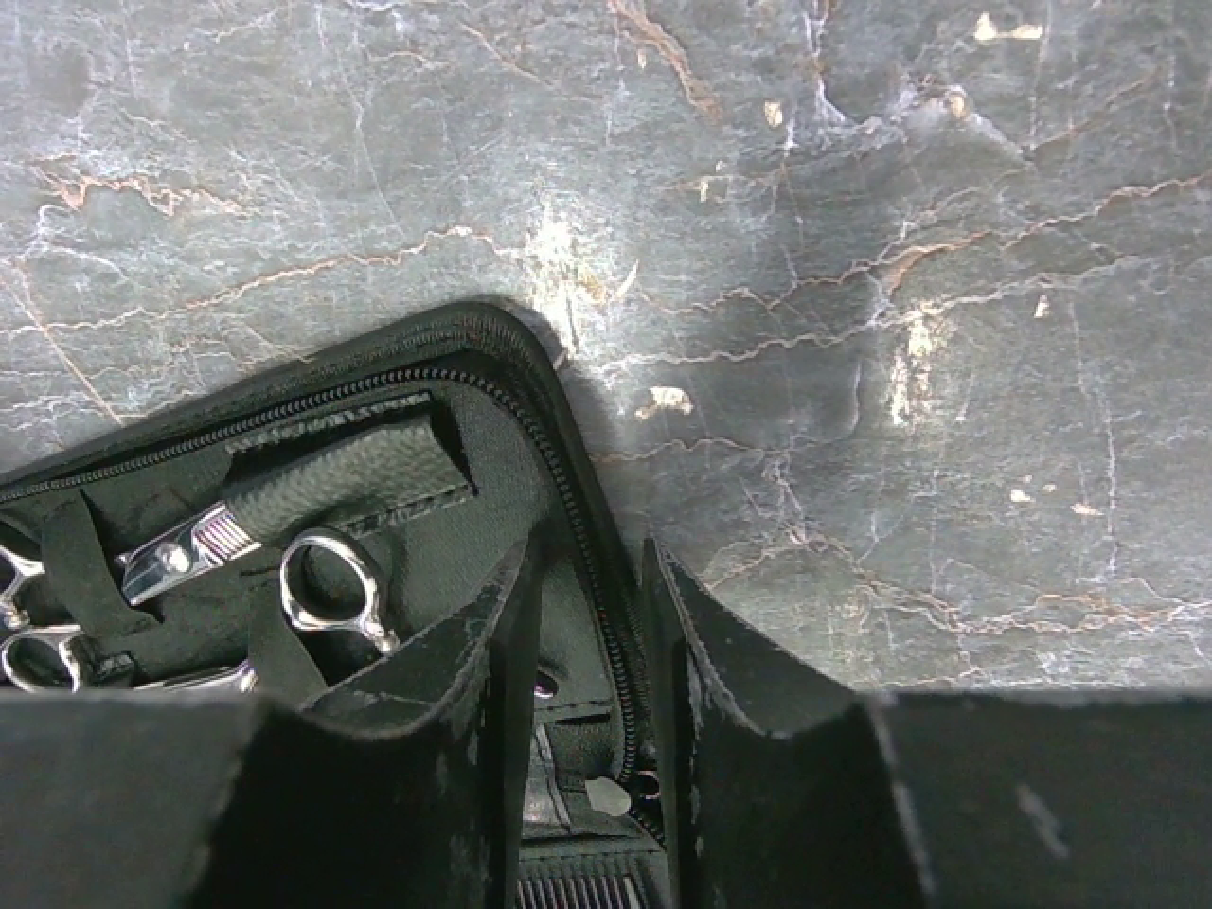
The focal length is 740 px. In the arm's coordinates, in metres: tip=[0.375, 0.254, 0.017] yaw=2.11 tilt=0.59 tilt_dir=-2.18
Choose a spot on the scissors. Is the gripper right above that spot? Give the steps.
Scissors: at (40, 658)
Where the gripper would land: (593, 559)
Gap right in the picture ≈ -0.157 m
Gap up in the picture ≈ -0.050 m
Picture right, in the arm's axes = (cos(yaw), sin(yaw)) = (cos(2.11), sin(2.11)) = (-0.513, 0.858)
Picture up, in the arm's axes = (-sin(yaw), cos(yaw)) = (-0.858, -0.513)
Move = gap right × picture right + gap up × picture up = -0.157 × (-0.513, 0.858) + (-0.050) × (-0.858, -0.513) = (0.123, -0.109) m
Target = tip + move = (0.375, 0.254) + (0.123, -0.109) = (0.498, 0.145) m
Distance to move = √(0.123² + (-0.109)²) = 0.164 m
Lined up (within 0.02 m)? 0.164 ≥ 0.02, so no
